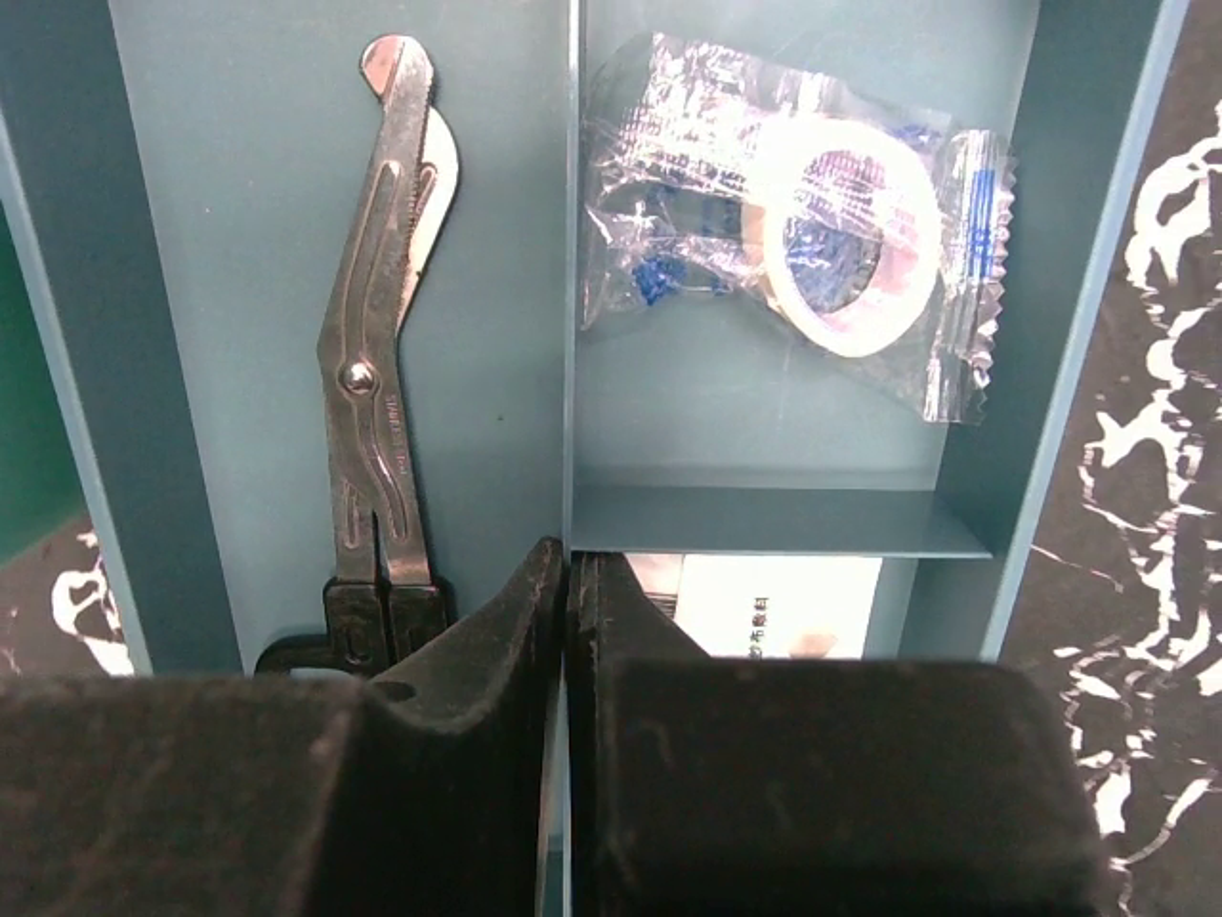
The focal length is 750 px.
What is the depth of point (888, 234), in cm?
11.2
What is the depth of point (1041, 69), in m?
0.111
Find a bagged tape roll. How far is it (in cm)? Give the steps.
Location: (842, 176)
Opposite edges: (842, 119), (842, 354)
Span in pixels = 354 - 119 = 235 px
Real span: about 3.4 cm
Depth = focal length * real span / span in pixels = 750 * 3.4 / 235 = 10.9 cm
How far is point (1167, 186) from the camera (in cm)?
16.3
